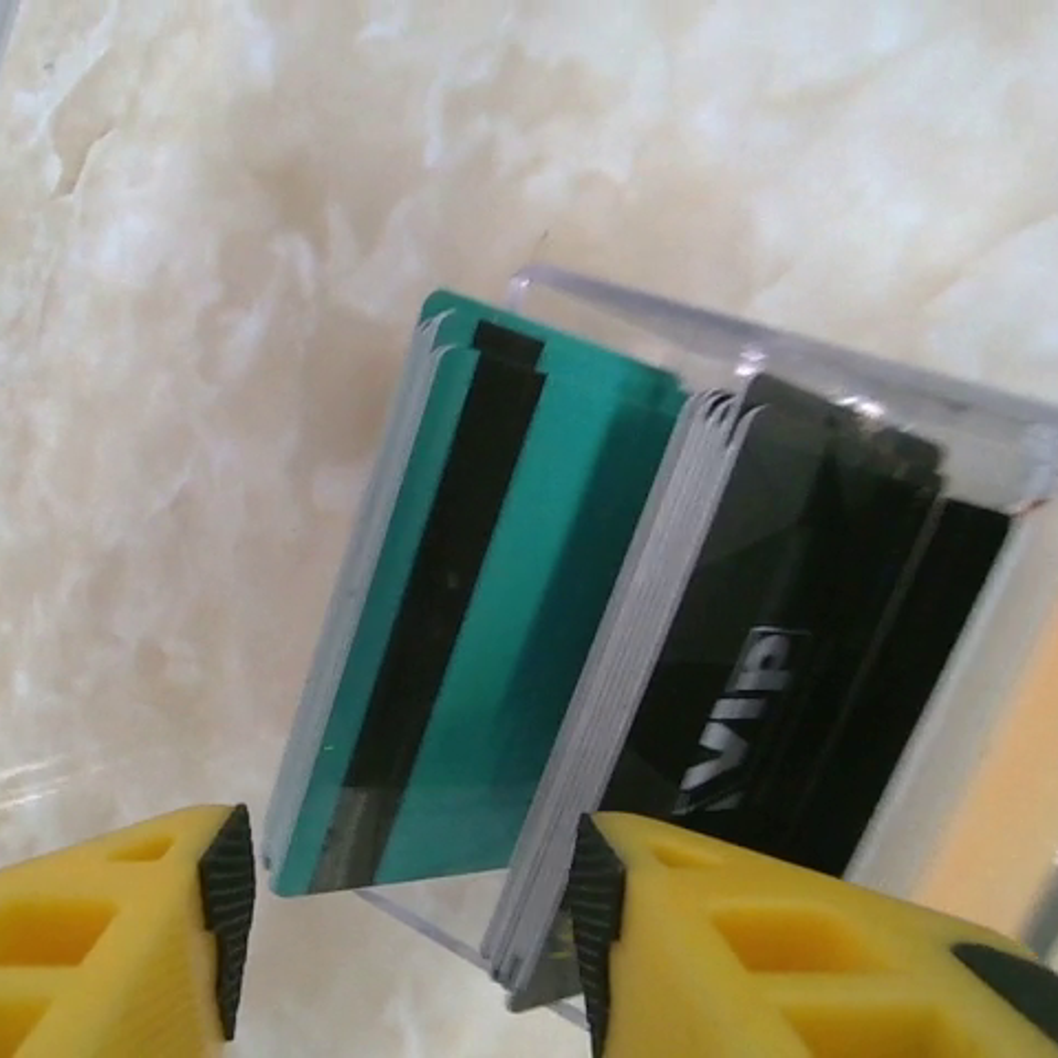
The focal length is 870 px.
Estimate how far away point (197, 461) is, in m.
0.251
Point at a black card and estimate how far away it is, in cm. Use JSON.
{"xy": [799, 660], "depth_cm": 12.3}
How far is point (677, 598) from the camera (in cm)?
10.6
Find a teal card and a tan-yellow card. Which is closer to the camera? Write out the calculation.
Teal card: at (474, 596), depth ≈ 12.7 cm
Tan-yellow card: at (1039, 730), depth ≈ 10.2 cm
Compare the depths: 10.2 < 12.7
Closer to the camera: tan-yellow card
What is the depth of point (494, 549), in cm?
12.5
